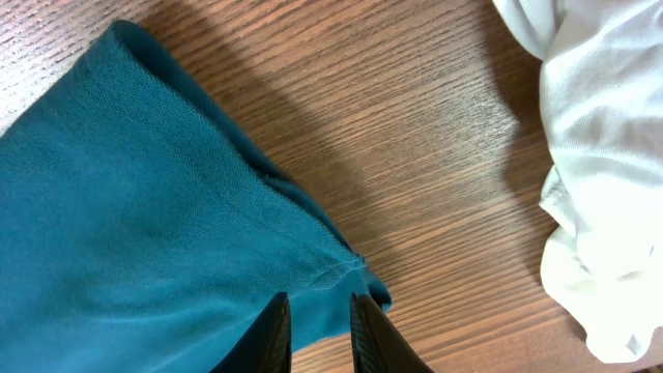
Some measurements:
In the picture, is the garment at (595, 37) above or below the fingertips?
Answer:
Above
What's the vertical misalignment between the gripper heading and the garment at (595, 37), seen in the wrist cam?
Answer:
7.0 cm up
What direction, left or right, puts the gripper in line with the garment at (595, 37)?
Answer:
Right
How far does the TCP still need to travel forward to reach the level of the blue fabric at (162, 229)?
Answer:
6.4 cm
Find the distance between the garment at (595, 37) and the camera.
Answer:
10.8 cm
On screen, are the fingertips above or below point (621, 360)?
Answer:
Above
